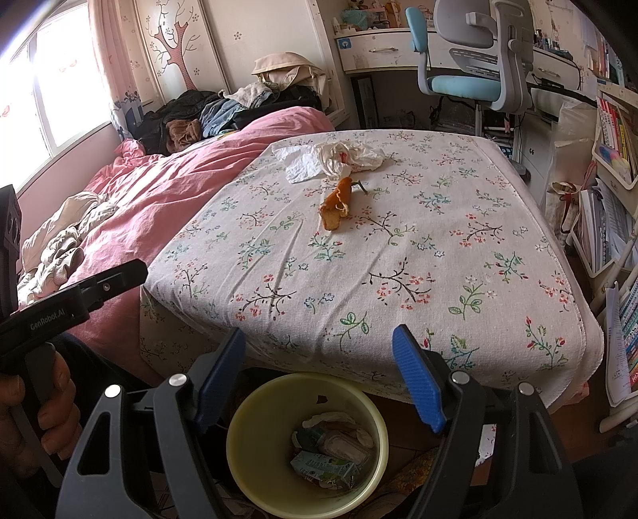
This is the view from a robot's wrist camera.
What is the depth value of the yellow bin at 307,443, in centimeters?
~40.9 cm.
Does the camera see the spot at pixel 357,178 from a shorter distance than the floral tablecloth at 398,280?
No.
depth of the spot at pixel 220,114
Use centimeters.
~88.5 cm.
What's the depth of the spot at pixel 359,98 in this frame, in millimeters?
~1073 mm.
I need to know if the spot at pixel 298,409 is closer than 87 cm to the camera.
Yes.
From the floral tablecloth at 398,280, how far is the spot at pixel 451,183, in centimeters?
~19.5 cm.
